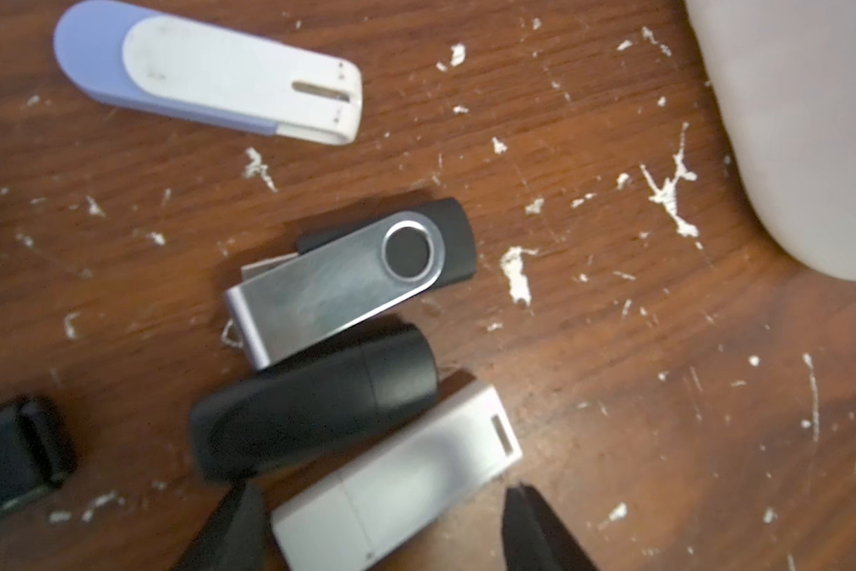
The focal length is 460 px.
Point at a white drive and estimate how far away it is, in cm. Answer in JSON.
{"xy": [397, 484], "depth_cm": 10.0}
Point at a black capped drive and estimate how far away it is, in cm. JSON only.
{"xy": [311, 414], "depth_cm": 9.3}
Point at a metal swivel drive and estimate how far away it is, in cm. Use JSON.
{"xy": [349, 277], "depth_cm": 9.6}
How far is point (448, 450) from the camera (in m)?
0.10
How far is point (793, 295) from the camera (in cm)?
15.2
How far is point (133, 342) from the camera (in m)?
0.09
